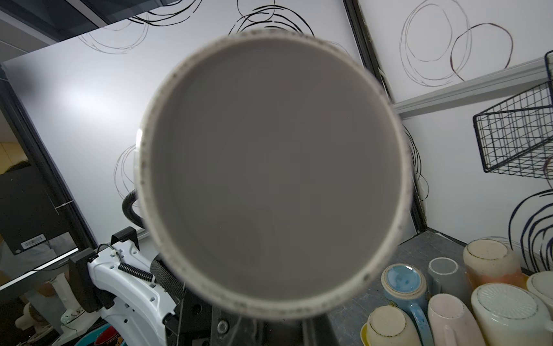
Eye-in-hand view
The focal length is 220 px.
- distance from camera to point x=242, y=12: 27 inches.
- depth to point x=54, y=186: 25 inches.
- foreground pick, point x=415, y=332 vs point x=273, y=4: Point x=415, y=332.
- proximity winner point x=154, y=36 vs point x=317, y=44: Point x=317, y=44.
